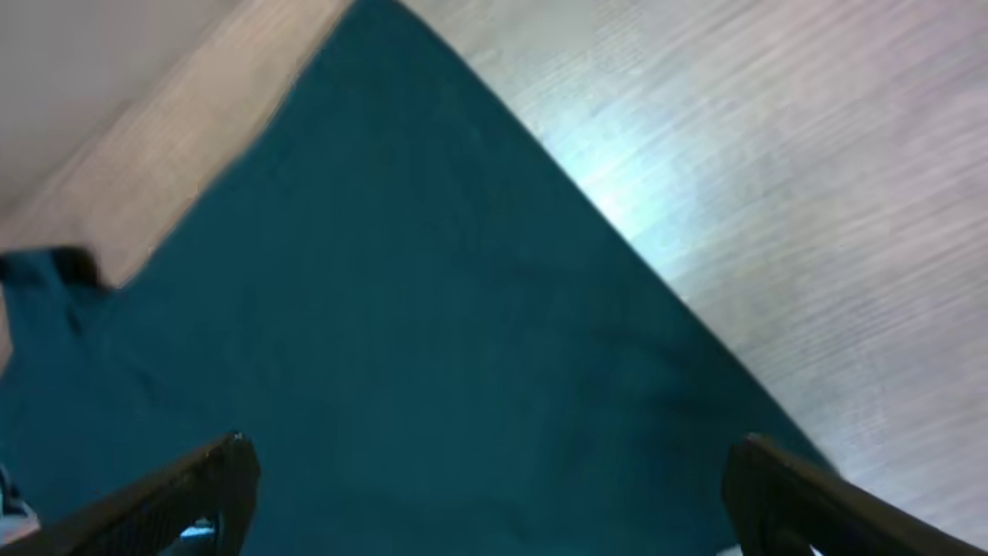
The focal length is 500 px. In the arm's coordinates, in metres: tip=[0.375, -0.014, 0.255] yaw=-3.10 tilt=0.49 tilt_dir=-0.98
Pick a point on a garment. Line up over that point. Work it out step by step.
Garment: at (392, 309)
Where the gripper would land: (593, 321)
Error right in the picture ≈ -0.156 m
Error up in the picture ≈ 0.003 m
Picture right, in the arm's axes = (cos(yaw), sin(yaw)) = (cos(-3.10), sin(-3.10)) = (-0.999, -0.042)
Picture up, in the arm's axes = (-sin(yaw), cos(yaw)) = (0.042, -0.999)
Move = error right * picture right + error up * picture up = -0.156 * (-0.999, -0.042) + 0.003 * (0.042, -0.999) = (0.156, 0.004) m
Target = tip + move = (0.375, -0.014) + (0.156, 0.004) = (0.531, -0.010) m
Distance to move = sqrt(0.156^2 + 0.004^2) = 0.156 m
Lined up before moving (within 0.02 m)? 0.156 >= 0.02, so no
